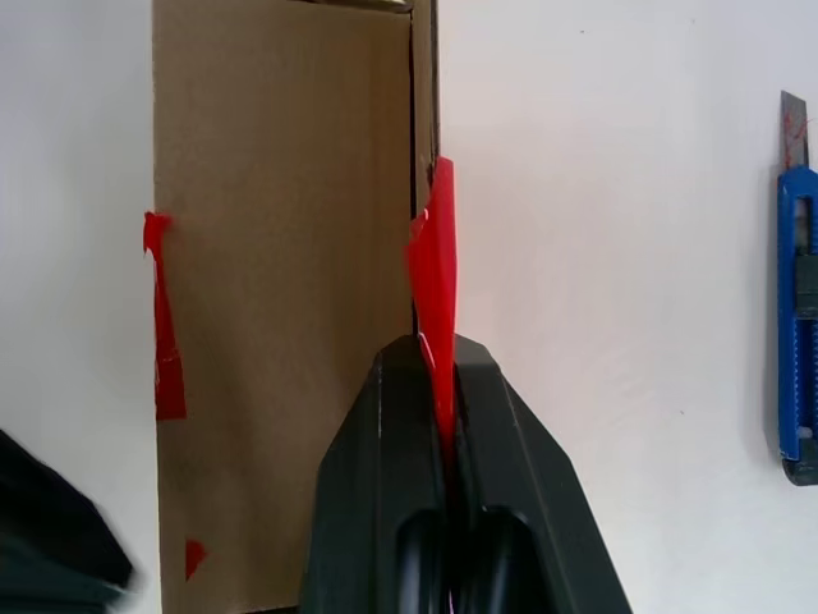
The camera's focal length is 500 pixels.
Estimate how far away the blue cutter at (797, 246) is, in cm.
19.8
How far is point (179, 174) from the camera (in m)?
0.10
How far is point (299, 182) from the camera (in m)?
0.11
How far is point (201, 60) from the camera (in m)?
0.11
